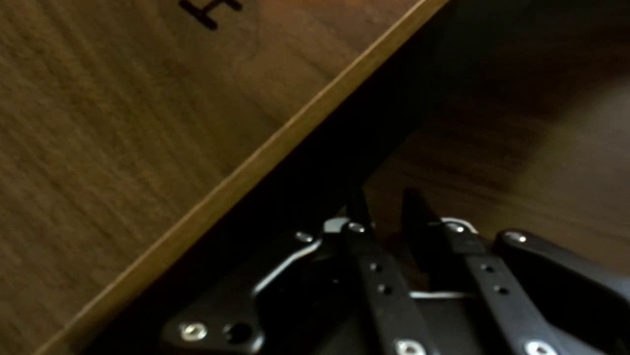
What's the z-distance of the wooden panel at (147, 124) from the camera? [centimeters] 10.4 cm.
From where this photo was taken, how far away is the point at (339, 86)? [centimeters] 11.8 cm.
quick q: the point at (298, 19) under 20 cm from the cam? Yes.
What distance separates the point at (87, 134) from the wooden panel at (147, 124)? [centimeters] 1.6 cm.
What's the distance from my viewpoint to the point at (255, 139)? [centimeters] 10.4 cm.
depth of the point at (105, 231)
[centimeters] 9.2 cm.
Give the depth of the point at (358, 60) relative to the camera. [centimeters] 11.7 cm.
